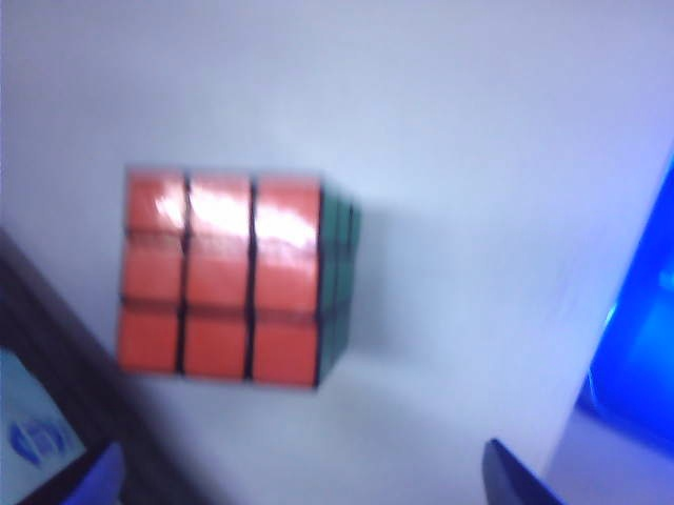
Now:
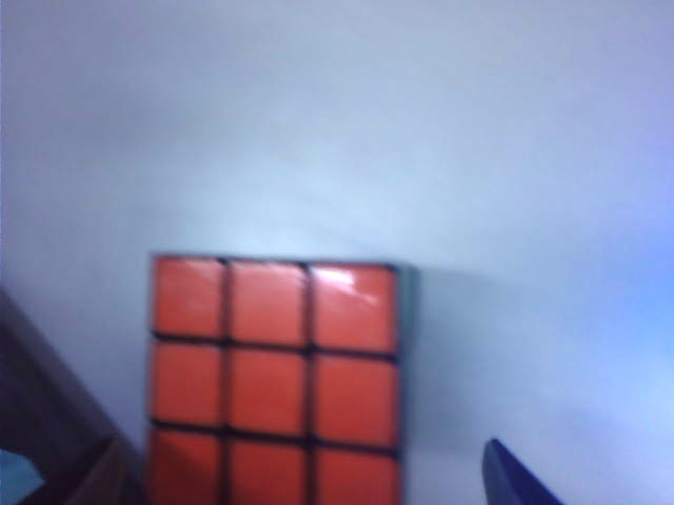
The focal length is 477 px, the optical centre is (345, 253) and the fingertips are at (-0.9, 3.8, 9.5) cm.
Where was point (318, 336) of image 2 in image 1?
[261, 230]
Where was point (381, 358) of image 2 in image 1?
[311, 248]
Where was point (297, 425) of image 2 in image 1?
[240, 300]
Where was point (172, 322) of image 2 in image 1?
[141, 220]
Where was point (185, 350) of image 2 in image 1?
[151, 243]
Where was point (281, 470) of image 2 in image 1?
[227, 338]
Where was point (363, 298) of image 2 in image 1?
[299, 201]
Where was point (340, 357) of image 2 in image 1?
[278, 247]
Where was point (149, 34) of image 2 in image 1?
out of view
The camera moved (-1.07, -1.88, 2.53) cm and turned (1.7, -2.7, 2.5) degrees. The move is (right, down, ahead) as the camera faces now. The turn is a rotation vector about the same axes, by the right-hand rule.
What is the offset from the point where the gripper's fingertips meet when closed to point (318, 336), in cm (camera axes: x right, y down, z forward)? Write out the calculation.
Match in image 1: (261, 230)
Lens distortion: small
With the camera's turn undone = (261, 230) rotated by (-1.7, 2.7, -2.5) degrees = (283, 247)
Shift in y = 247 - 336 = -89 px
Pixels from centre = 247 - 253 = -6 px
Depth = (focal length * move down - pixels from centre * move ahead) / shift = (477 * (-1.88) - (-6) * 2.53) / (-89) = (-896.76 - (-15.18)) / (-89) = -881.58 / (-89) = 9.9 cm
Right of the camera = (x - centre x) * depth / focal length = (318 - 345) * 9.9 / 477 = -0.6 cm
Down from the camera = (y - centre y) * depth / focal length = (336 - 253) * 9.9 / 477 = 1.7 cm
From the fingertips = (right, down, depth) - fingertips = (-0.6, 1.7, 9.9) - (-0.9, 3.8, 9.5) = (0.3, -2.1, 0.4) cm
Between the fingers? maybe
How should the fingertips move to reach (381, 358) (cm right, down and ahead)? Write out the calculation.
Match in image 1: (311, 248)
Lens distortion: small
With the camera's turn undone = (311, 248) rotated by (-1.7, 2.7, -2.5) degrees = (334, 263)
Shift in y = 263 - 358 = -95 px
Pixels from centre = 263 - 253 = 10 px
Depth = (focal length * move down - pixels from centre * move ahead) / shift = (477 * (-1.88) - 10 * 2.53) / (-95) = (-896.76 - 25.3) / (-95) = -922.06 / (-95) = 9.7 cm
Right of the camera = (x - centre x) * depth / focal length = (381 - 345) * 9.7 / 477 = 0.7 cm
Down from the camera = (y - centre y) * depth / focal length = (358 - 253) * 9.7 / 477 = 2.1 cm
From the fingertips = (right, down, depth) - fingertips = (0.7, 2.1, 9.7) - (-0.9, 3.8, 9.5) = (1.6, -1.7, 0.2) cm
Between the fingers? maybe
